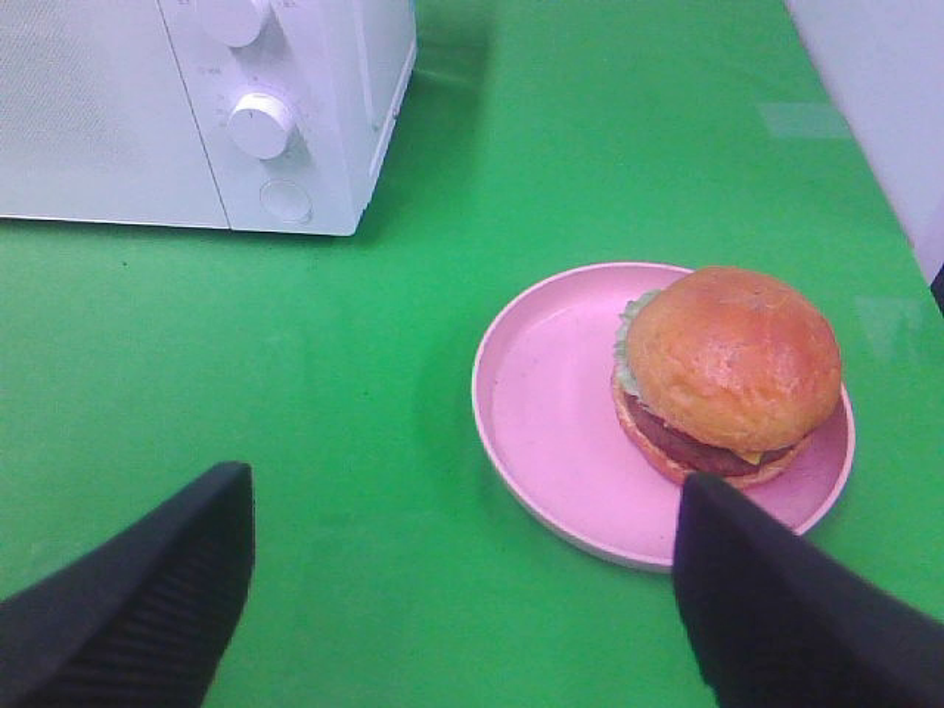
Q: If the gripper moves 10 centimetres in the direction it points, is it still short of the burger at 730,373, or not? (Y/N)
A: Y
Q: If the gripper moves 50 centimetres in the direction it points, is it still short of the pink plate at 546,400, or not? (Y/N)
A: N
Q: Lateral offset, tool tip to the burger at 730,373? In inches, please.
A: I'd say 4.9 inches right.
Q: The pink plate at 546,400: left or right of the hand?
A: Right, I think.
